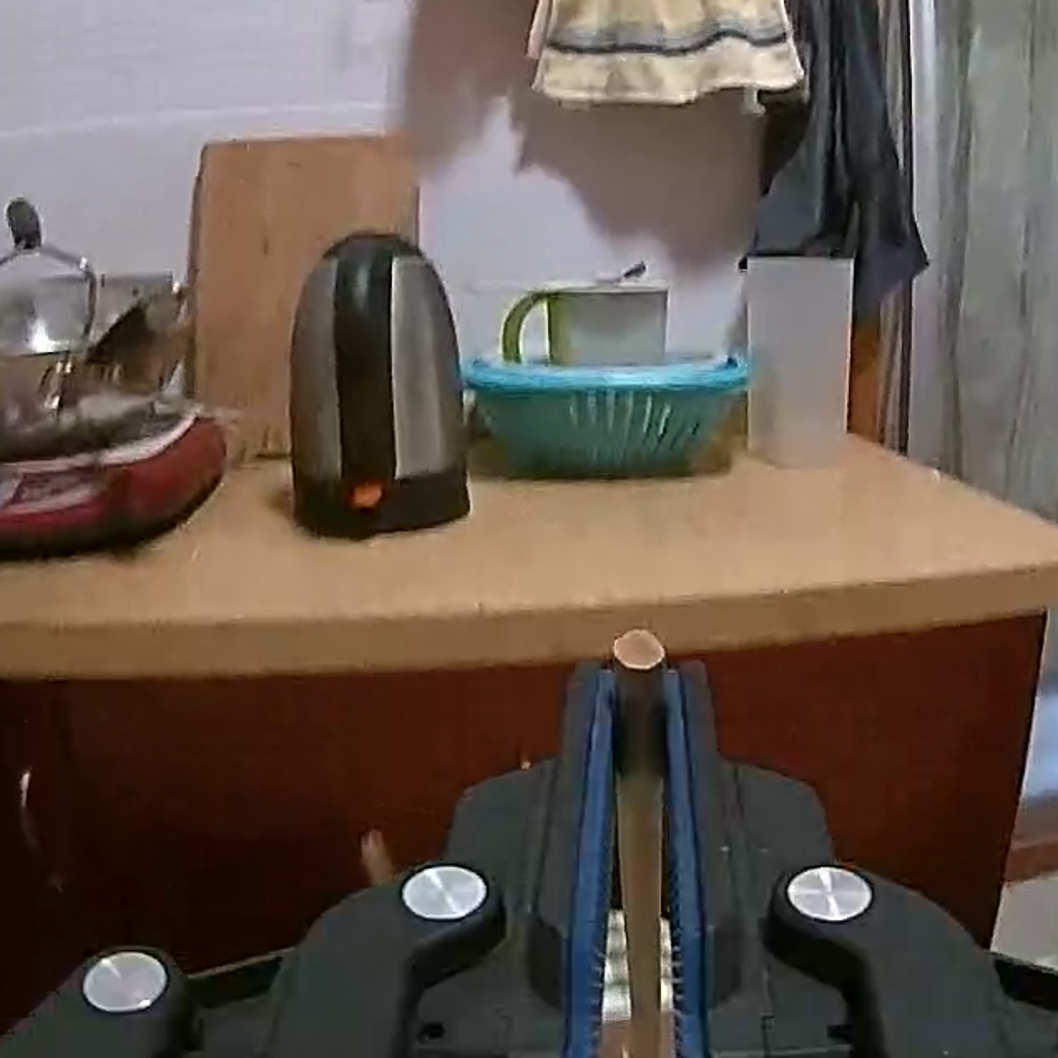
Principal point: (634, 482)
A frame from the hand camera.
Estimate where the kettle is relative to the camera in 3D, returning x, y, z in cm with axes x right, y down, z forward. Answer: (-19.8, -3.2, 76.2)
